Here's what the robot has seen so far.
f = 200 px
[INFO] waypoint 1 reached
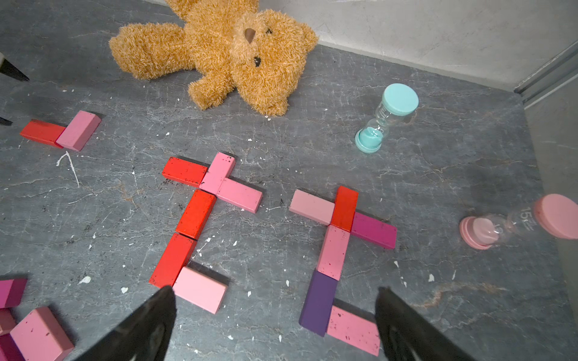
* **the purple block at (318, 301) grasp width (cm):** 3.3
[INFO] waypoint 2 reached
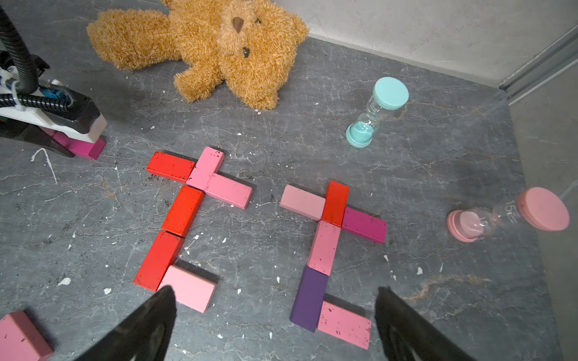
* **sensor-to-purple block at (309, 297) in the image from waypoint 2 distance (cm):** 24.3
